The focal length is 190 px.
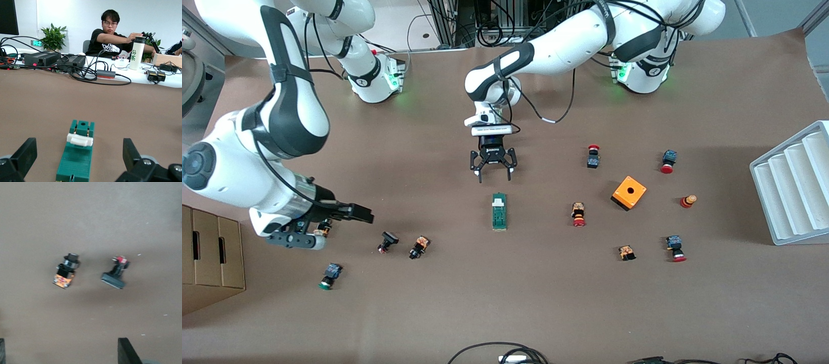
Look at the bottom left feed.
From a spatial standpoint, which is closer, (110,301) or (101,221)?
(101,221)

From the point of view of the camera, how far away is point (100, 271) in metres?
0.436

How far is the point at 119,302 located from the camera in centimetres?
44.5

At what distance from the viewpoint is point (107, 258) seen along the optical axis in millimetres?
429

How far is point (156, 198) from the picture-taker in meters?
0.396

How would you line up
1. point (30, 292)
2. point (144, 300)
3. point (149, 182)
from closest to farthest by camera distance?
point (149, 182) → point (144, 300) → point (30, 292)

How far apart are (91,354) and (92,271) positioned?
0.209 metres

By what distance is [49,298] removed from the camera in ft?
1.522

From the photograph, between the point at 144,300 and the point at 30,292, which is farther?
the point at 30,292

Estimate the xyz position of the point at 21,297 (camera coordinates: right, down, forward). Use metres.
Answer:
(-0.175, 0.062, 0.473)

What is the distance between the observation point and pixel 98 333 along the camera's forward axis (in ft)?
1.527

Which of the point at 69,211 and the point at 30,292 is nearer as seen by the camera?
the point at 69,211

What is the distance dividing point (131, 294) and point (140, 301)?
27 mm

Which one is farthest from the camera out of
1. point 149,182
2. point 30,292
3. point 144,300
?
point 30,292

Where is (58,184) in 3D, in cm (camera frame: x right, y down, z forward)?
(-7.1, -19.2, 41.3)

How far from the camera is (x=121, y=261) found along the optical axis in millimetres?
410

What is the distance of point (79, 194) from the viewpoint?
412 mm

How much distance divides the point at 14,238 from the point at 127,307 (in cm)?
30.7

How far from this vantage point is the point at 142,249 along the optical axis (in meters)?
0.417

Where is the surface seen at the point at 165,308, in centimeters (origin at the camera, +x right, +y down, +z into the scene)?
(16.2, 7.8, 43.5)

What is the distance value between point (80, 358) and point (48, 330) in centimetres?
10.6

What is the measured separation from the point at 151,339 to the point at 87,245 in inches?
10.16

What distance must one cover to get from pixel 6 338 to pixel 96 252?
33.4 centimetres
